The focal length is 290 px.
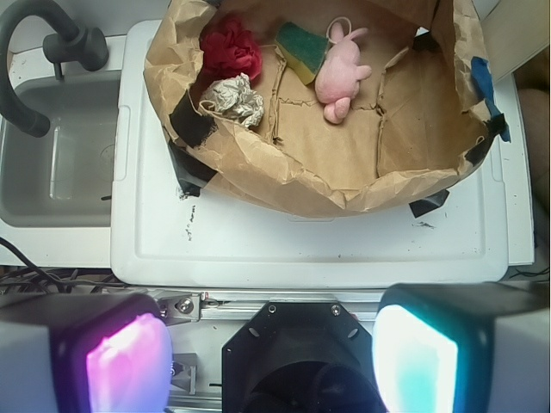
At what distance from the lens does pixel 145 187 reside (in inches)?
11.76

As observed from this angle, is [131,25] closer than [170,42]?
No

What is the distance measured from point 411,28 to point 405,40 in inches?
0.45

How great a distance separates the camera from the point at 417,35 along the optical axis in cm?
28.5

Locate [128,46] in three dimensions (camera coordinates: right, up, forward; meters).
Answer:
(-0.156, 0.192, 0.319)

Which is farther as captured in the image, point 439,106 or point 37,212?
point 37,212

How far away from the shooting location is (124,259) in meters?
0.293

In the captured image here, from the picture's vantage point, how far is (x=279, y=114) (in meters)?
0.291

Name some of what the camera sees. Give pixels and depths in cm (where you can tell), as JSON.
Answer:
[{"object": "black faucet", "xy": [84, 50], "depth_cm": 30.3}, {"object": "white paper", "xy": [234, 99], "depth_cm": 24.8}, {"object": "brown paper-lined bin", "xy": [343, 184]}, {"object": "white lid", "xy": [301, 245], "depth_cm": 28.4}, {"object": "pink plush toy", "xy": [342, 62], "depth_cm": 26.2}]

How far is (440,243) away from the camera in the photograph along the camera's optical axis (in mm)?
279

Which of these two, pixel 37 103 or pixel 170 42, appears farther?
pixel 37 103

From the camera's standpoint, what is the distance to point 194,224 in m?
0.292

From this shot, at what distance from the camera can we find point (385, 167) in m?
0.282

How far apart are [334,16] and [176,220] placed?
10.43 inches

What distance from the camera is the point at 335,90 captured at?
0.266m

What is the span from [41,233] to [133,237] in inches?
5.50

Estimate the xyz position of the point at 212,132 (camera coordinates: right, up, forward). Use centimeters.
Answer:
(-3.2, 4.9, 18.0)
